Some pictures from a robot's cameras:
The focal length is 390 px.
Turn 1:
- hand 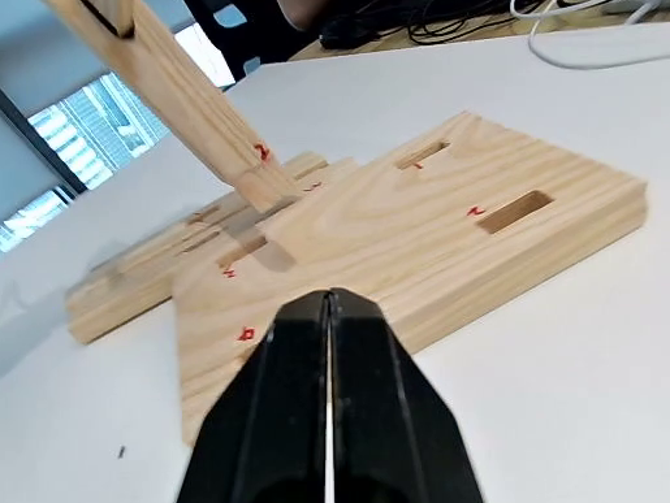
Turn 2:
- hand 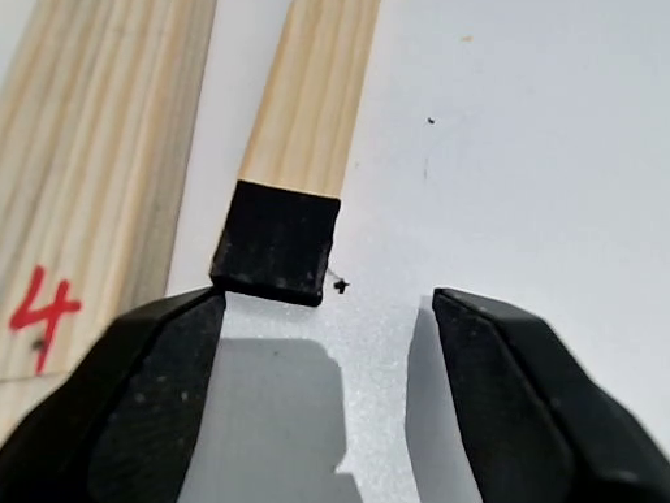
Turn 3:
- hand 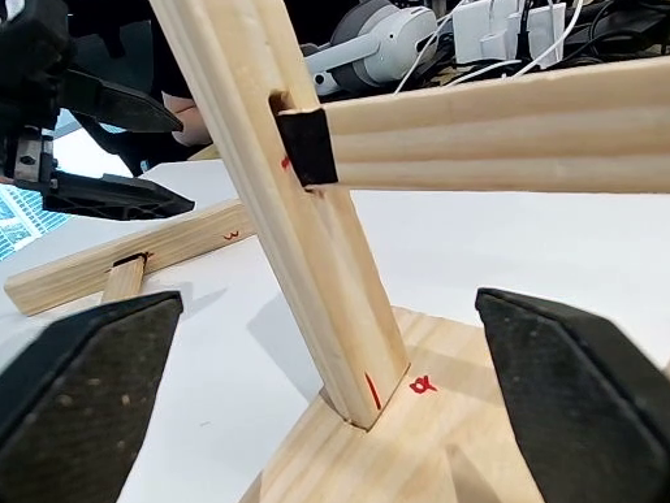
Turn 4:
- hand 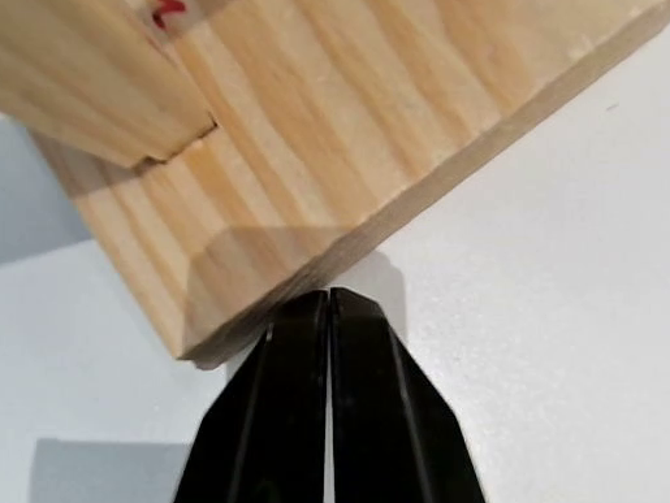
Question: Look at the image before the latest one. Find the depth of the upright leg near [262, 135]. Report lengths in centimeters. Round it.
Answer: 12 cm.

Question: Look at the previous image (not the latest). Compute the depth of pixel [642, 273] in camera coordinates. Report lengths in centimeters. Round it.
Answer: 21 cm.

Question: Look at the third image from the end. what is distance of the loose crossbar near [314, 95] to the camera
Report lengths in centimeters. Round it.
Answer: 12 cm.

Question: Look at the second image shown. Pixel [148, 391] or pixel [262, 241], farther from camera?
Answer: Pixel [262, 241].

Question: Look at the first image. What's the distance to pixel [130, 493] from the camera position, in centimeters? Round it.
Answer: 19 cm.

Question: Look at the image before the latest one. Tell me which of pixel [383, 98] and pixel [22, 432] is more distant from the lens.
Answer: Pixel [383, 98].

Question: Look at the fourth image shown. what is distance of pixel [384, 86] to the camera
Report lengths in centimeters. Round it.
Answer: 9 cm.

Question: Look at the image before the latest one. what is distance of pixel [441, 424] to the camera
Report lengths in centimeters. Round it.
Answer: 14 cm.

